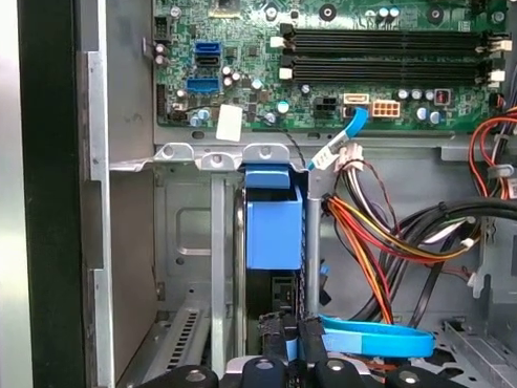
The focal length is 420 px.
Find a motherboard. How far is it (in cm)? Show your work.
Position in the image: (299, 23)
Edge pixels: (154, 26), (505, 26)
Span in pixels = 505 - 154 = 351 px
Physical span ~ 24.7 cm
Distance from the camera = focal length * physical span / span in pixels = 420 * 24.7 / 351 = 29.6 cm
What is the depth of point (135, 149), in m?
0.261
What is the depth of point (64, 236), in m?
0.142
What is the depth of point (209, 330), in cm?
27.2
